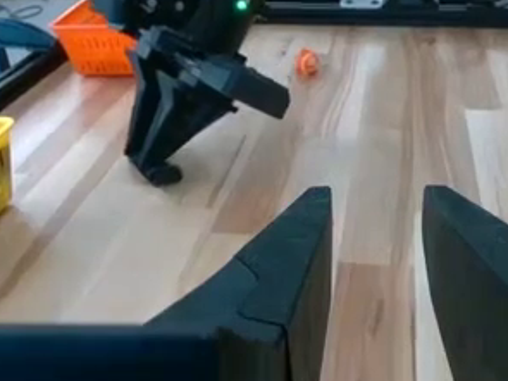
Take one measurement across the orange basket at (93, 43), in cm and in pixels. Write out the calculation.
Actual size: about 8.7 cm
Opposite edges: (64, 14), (124, 75)
Size in the image = sqrt((124 - 64)^2 + (75 - 14)^2) = 86 px
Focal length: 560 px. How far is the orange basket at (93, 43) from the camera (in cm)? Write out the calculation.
Distance from the camera = focal length * actual size / size in the image = 560 * 8.7 / 86 = 56.7 cm
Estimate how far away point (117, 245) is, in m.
0.337
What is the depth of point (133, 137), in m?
0.400
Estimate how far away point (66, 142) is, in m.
0.446
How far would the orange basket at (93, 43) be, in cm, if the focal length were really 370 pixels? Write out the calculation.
Distance from the camera = focal length * actual size / size in the image = 370 * 8.7 / 86 = 37.4 cm
